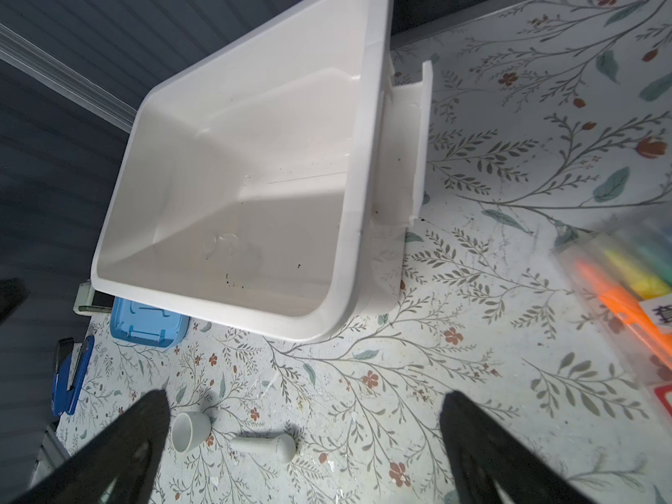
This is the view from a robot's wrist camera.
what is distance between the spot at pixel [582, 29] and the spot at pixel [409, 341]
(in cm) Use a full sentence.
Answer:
The 3D distance between the spot at pixel [582, 29] and the spot at pixel [409, 341] comes to 32 cm.
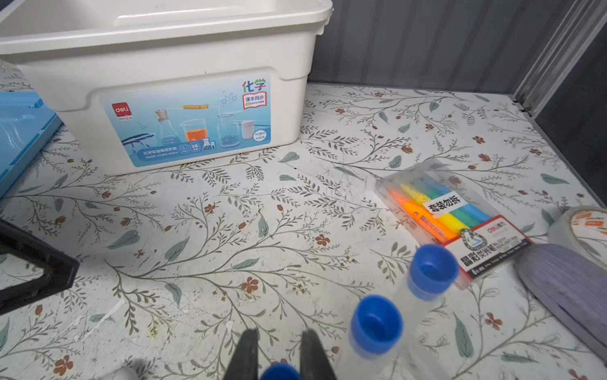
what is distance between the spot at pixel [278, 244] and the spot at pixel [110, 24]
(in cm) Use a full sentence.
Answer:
The 3D distance between the spot at pixel [278, 244] and the spot at pixel [110, 24] comes to 40 cm.
